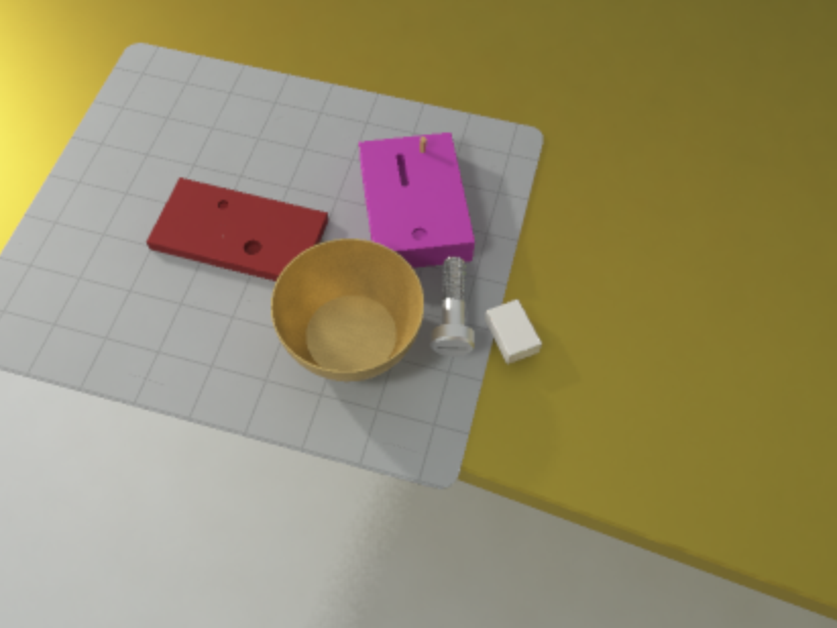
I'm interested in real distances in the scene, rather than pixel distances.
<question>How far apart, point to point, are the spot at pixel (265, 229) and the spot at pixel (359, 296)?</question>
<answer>~90 millimeters</answer>
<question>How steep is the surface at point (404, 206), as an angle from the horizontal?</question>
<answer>~0°</answer>
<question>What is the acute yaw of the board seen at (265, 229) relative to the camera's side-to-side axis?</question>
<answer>~15°</answer>
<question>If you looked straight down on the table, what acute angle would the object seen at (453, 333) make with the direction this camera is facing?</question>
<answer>~0°</answer>
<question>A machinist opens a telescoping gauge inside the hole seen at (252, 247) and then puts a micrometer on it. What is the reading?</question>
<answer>~13 millimeters</answer>
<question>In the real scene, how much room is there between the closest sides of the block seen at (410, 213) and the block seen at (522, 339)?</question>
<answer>~49 millimeters</answer>
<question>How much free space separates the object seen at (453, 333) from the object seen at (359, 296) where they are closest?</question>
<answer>~13 millimeters</answer>
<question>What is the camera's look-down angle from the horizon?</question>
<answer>~62°</answer>
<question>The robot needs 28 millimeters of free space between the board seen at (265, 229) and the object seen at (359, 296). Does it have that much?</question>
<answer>Nope</answer>
